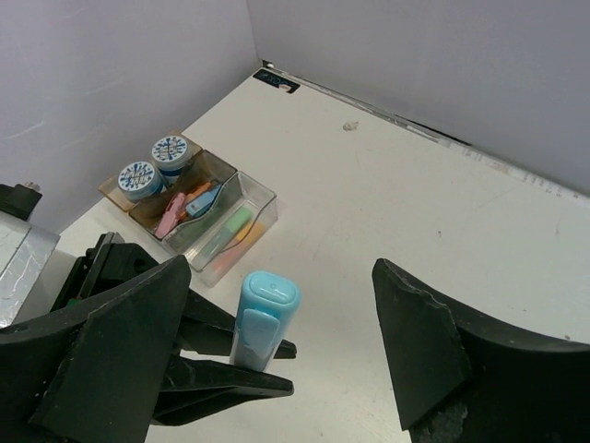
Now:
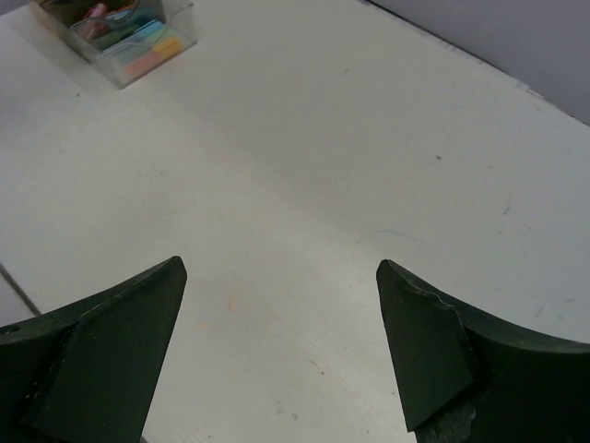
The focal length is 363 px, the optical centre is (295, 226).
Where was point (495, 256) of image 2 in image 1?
out of view
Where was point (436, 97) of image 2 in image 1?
[538, 258]
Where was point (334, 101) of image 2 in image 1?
[432, 277]
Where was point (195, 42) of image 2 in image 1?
[277, 218]
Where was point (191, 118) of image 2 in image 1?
[290, 318]
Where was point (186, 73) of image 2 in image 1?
[274, 259]
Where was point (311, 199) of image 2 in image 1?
hidden
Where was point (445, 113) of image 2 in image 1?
[554, 279]
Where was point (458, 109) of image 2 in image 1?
[566, 271]
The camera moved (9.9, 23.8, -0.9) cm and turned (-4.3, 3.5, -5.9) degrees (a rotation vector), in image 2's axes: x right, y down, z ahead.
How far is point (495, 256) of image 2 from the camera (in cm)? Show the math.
In image 1: out of view, so can't triangulate
Depth by eye ≈ 43.2 cm
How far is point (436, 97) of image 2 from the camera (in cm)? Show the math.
In image 1: (538, 258)
Lens distortion: small
With the camera's turn undone = (538, 258) rotated by (4.3, -3.5, 5.9) degrees = (503, 253)
Shift in y = 253 - 97 = 156 px
Pixels from centre = 253 - 226 = 27 px
Depth = (focal length × move down - pixels from centre × move ahead) / shift = (363 × 23.8 - 27 × (-0.9)) / 156 = (8639.4 - (-24.3)) / 156 = 8663.7 / 156 = 55.5 cm
